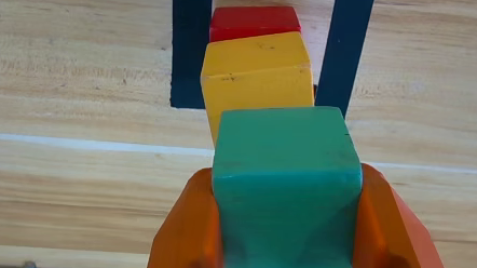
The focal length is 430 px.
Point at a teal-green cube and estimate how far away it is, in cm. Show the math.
Position in the image: (285, 165)
Edges: (215, 195), (360, 190)
Size in pixels = √((360 − 215)² + (195 − 190)²) = 145 px
Real size ≈ 4.0 cm
Depth = focal length × real size / size in pixels = 430 × 4.0 / 145 = 11.9 cm
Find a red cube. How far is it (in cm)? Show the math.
Position in the image: (232, 22)
Edges: (211, 25), (296, 15)
Size in pixels = √((296 − 211)² + (25 − 15)²) = 86 px
Real size ≈ 4.1 cm
Depth = focal length × real size / size in pixels = 430 × 4.1 / 86 = 20.5 cm
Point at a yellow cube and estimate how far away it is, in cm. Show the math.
Position in the image: (261, 70)
Edges: (203, 94), (311, 76)
Size in pixels = √((311 − 203)² + (94 − 76)²) = 109 px
Real size ≈ 4.0 cm
Depth = focal length × real size / size in pixels = 430 × 4.0 / 109 = 15.8 cm
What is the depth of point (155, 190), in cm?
27.6
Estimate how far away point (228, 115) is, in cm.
13.9
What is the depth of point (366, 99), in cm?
24.5
